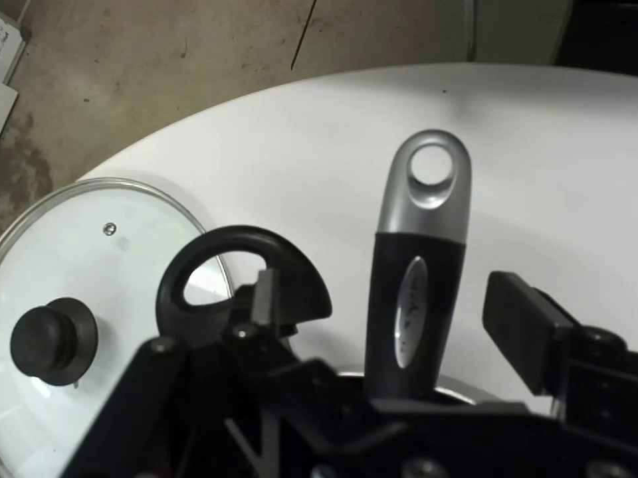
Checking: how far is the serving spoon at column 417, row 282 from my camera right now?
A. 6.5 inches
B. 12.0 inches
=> A
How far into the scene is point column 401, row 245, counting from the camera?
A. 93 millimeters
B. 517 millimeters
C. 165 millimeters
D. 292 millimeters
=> C
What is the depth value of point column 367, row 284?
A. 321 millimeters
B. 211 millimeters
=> A
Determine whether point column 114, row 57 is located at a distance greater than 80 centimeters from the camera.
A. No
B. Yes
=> B
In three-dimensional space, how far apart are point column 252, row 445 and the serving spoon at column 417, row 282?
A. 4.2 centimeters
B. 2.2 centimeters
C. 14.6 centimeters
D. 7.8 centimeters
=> D
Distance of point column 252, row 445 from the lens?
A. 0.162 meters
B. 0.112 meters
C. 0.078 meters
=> B
